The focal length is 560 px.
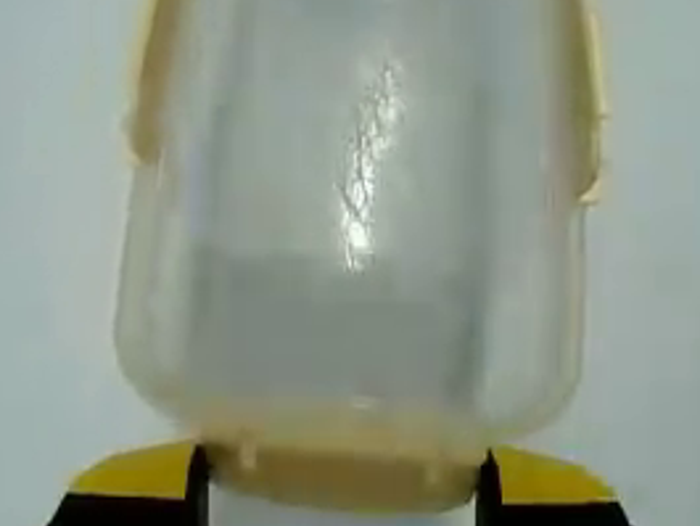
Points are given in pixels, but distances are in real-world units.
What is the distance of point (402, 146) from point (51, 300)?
0.150 metres

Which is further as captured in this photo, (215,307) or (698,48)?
(698,48)

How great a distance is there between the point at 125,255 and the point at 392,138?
0.368ft

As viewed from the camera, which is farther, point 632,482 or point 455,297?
point 632,482

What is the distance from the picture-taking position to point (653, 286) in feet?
0.692

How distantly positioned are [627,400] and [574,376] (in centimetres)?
2.8

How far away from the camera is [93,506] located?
8.1cm

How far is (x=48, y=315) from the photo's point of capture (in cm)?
20.2

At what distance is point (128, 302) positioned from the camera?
0.199 meters

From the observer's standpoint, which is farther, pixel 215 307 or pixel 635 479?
pixel 635 479

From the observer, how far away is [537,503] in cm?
8.7

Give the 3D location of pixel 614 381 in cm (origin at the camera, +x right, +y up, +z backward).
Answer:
(10.6, -5.1, -20.6)

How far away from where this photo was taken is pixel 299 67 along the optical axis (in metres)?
0.167

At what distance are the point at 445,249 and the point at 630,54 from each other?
15.0cm

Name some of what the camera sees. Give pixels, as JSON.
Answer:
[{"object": "clear plastic container", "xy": [355, 117]}]

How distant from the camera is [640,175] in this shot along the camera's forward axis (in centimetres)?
21.7

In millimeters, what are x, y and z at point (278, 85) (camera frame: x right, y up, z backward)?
(-22, 55, -167)

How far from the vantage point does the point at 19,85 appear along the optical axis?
0.214 meters
